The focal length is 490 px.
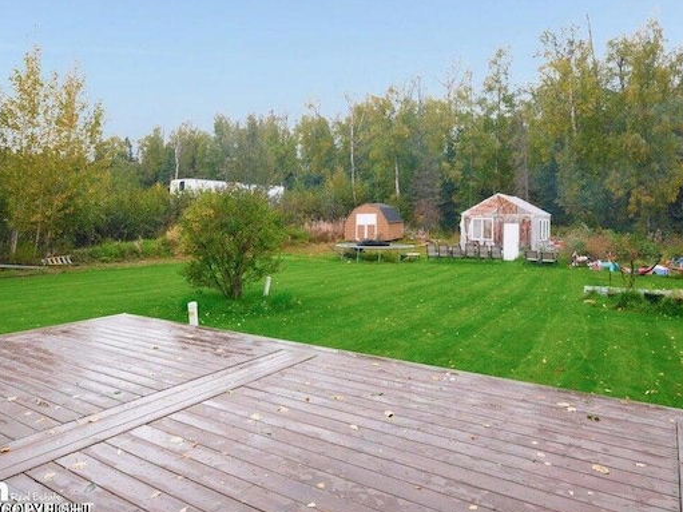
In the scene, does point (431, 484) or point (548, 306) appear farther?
point (548, 306)

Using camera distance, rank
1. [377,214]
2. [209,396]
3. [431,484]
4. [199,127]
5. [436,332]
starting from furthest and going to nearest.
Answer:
[199,127], [377,214], [436,332], [209,396], [431,484]

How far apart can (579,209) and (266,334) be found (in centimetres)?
2171

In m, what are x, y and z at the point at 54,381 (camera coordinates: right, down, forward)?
(-2.49, 1.09, 4.44)

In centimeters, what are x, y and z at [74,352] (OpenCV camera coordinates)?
(-284, 103, 544)

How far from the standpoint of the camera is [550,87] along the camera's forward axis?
79.6 feet

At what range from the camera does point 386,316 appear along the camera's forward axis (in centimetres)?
789

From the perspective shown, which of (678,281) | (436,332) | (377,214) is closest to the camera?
(436,332)

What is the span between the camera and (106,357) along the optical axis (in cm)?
522

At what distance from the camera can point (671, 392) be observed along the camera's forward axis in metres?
4.33

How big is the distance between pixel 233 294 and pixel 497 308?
475 centimetres

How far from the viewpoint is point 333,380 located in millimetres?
4303

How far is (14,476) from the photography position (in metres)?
2.80

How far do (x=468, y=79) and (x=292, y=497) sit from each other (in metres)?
31.8

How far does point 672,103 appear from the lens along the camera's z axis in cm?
2059

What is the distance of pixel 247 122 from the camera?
40.6m

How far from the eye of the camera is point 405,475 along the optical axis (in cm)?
265

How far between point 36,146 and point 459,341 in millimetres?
15871

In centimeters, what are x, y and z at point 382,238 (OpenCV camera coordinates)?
(222, -93, 2576)

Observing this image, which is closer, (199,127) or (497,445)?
(497,445)

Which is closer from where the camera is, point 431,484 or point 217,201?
point 431,484

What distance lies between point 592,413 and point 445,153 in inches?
1166

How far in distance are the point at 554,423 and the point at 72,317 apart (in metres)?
7.58
